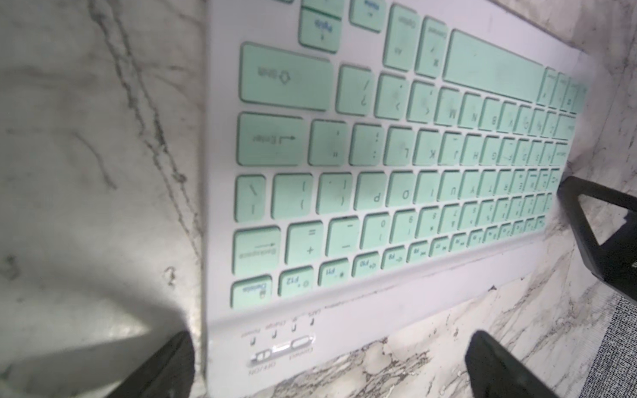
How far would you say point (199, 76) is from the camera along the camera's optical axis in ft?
0.24

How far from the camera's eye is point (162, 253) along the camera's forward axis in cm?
8.2

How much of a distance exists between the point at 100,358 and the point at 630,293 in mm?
286

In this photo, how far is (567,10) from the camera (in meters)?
0.14

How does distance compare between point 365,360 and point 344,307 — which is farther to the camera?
point 365,360

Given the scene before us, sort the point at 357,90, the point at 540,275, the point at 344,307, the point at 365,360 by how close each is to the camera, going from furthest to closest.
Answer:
the point at 540,275, the point at 365,360, the point at 344,307, the point at 357,90

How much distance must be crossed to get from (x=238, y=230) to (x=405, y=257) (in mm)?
83

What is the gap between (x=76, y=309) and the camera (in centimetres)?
7.6

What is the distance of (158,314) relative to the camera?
0.09 metres

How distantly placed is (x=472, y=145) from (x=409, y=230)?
0.05 metres

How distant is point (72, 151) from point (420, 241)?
131mm

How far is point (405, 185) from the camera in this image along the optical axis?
0.402 feet

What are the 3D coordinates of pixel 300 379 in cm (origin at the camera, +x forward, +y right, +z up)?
(12.9, -0.7, -7.2)

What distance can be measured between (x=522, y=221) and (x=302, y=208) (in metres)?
0.17

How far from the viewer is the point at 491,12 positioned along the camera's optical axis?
11.7cm

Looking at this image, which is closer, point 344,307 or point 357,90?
point 357,90

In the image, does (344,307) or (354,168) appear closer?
(354,168)

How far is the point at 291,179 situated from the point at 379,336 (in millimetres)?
98

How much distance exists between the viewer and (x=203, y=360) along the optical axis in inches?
3.99

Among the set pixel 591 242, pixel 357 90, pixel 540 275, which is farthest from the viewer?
pixel 540 275

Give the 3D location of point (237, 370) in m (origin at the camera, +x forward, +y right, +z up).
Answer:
(0.109, -0.029, -0.058)

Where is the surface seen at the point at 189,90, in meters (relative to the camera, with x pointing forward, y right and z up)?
(0.072, -0.032, 0.026)

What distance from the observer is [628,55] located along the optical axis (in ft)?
0.66
